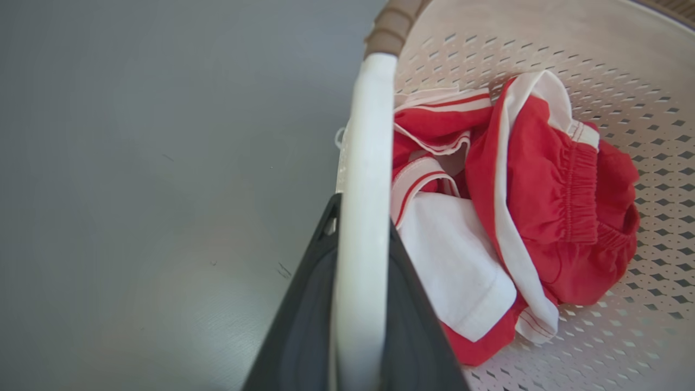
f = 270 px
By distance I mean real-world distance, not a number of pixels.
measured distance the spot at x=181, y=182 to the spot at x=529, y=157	22.5 cm
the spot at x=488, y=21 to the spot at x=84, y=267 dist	29.7 cm
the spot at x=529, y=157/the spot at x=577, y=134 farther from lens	the spot at x=577, y=134
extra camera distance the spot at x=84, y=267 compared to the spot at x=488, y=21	5.3 cm
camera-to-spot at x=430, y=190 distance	16.3 cm
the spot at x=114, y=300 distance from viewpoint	18.3 cm
